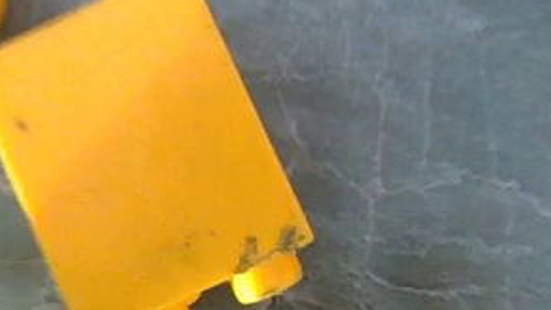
Where in the image do you see a yellow brick, and how far from the camera (in centimetres)?
(143, 147), 9.2 cm
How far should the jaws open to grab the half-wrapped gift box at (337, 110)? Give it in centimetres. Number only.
half-wrapped gift box not visible
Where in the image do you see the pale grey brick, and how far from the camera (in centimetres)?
pale grey brick not visible
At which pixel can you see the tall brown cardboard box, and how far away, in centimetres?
not in the image
